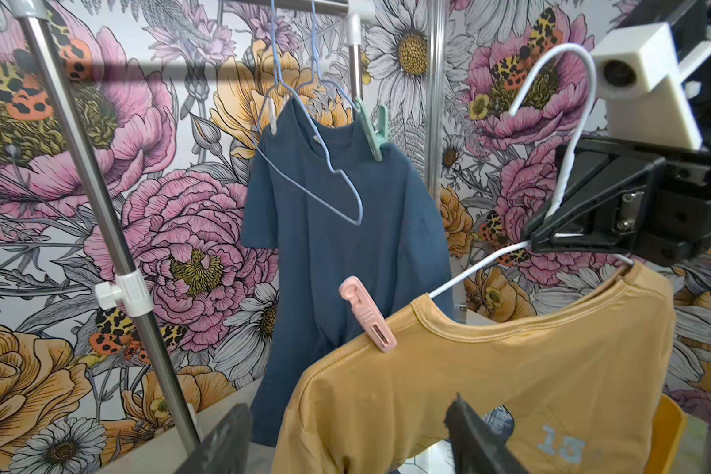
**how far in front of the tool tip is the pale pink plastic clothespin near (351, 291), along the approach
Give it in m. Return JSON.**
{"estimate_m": 0.103}

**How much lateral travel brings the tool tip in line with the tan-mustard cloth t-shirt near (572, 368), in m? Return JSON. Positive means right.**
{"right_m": 0.191}

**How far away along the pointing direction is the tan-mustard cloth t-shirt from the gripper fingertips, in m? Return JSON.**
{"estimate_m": 0.125}

